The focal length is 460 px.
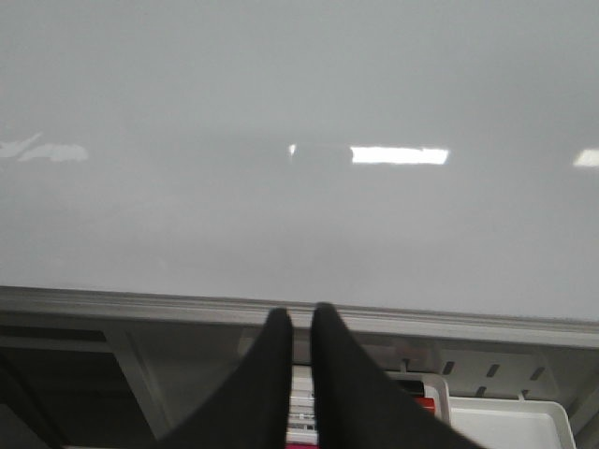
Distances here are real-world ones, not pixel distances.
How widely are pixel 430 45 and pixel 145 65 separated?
0.580 ft

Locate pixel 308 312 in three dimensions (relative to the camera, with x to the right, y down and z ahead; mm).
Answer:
(3, 68, 318)

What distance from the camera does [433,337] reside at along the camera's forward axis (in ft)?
1.02

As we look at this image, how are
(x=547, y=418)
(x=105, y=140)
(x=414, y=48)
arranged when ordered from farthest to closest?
(x=547, y=418) → (x=105, y=140) → (x=414, y=48)

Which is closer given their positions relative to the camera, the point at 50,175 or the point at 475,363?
the point at 50,175

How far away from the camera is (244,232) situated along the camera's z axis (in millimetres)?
310

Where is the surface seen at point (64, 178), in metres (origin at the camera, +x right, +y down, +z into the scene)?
(-0.161, -0.025, 0.311)

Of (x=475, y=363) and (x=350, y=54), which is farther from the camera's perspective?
(x=475, y=363)

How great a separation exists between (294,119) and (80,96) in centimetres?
14.0

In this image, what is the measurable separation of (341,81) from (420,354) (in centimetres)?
25.5

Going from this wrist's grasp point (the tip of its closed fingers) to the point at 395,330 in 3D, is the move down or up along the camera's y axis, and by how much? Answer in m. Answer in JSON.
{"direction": "down", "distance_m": 0.047}

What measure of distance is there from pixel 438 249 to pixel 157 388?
329 mm

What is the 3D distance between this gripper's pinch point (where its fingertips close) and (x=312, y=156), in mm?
192

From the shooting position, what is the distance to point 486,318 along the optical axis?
0.31 meters

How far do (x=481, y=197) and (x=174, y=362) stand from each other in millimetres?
314

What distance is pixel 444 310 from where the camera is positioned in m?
0.32

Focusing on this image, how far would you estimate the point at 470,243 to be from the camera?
302 mm

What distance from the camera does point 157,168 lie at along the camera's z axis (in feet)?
1.00

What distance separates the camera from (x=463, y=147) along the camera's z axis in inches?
11.33

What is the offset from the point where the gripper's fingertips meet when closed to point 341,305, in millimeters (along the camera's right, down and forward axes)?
(25, 31, 201)

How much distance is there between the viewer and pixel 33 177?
31.3 centimetres

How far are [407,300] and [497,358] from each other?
0.15 metres

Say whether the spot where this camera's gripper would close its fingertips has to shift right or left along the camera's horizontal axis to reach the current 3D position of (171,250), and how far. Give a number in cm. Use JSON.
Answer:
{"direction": "left", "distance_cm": 9.1}

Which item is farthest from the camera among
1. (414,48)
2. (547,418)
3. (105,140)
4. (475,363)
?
(547,418)

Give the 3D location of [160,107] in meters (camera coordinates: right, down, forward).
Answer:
(-0.092, -0.069, 0.296)

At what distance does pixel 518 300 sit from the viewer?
31.0 cm
